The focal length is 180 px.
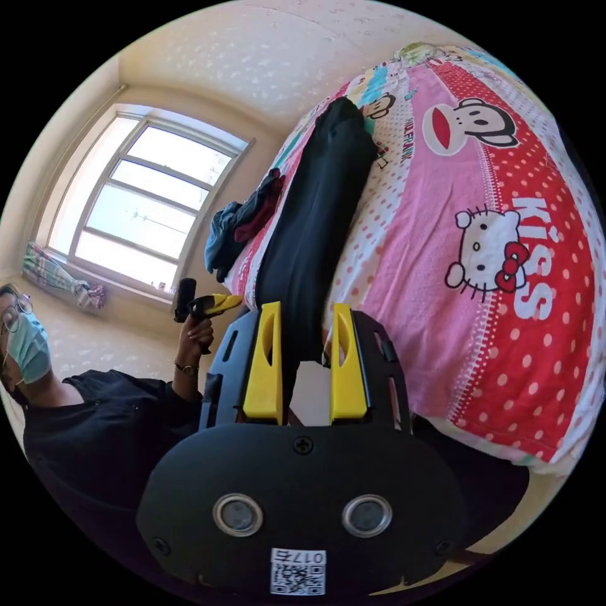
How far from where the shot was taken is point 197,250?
1226mm

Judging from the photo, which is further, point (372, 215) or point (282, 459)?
point (372, 215)

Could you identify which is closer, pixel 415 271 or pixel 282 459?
pixel 282 459

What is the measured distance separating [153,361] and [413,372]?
129.7 cm

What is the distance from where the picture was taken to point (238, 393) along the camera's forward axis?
0.064m

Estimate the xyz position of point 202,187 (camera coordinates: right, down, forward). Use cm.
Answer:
(-88.1, -108.0, 119.3)

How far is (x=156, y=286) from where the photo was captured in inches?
45.31

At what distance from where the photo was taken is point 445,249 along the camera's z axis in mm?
105

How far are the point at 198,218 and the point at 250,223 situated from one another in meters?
1.120

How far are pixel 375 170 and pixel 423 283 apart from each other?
200 mm

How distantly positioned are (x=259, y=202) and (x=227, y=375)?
578 millimetres

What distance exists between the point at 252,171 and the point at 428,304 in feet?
5.513

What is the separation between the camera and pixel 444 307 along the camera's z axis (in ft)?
0.326

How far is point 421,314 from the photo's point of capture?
0.110 meters

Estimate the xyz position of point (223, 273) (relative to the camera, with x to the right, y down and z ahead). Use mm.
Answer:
(-353, -163, 736)

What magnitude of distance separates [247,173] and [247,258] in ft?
4.064

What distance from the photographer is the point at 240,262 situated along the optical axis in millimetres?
580

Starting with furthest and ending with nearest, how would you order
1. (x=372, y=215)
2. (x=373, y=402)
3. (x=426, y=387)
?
(x=372, y=215) → (x=426, y=387) → (x=373, y=402)

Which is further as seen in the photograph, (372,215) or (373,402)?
(372,215)

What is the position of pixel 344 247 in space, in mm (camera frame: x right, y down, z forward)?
(49, -72, 193)

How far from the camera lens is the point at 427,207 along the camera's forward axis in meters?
0.121

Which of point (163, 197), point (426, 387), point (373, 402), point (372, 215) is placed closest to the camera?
point (373, 402)

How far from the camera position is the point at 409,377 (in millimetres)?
107
